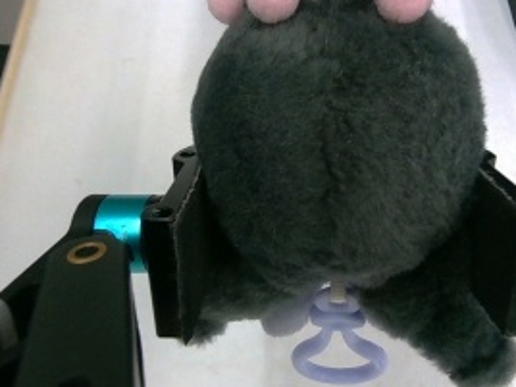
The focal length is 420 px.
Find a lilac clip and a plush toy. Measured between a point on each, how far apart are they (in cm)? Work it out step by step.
Lilac clip: at (337, 314), depth: about 9.4 cm
Plush toy: at (337, 108), depth: about 7.3 cm
Difference in the image plane: about 4.4 cm
Depth difference = 9.4 - 7.3 = 2.1 cm
Straight-line distance = sqrt(difference in the image plane^2 + depth difference^2) = sqrt(4.4^2 + 2.1^2) = 4.9 cm
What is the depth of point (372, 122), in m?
0.073
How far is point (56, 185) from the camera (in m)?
0.212
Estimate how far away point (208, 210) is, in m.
0.086
